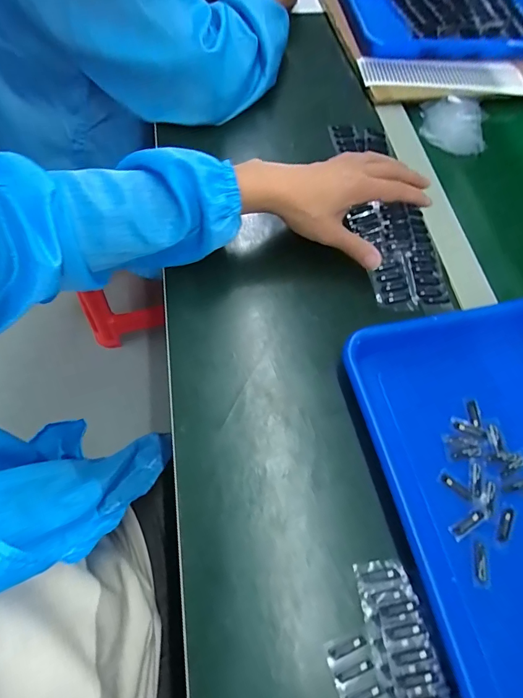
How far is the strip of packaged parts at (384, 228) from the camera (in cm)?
45.6
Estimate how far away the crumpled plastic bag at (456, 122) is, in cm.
53.5
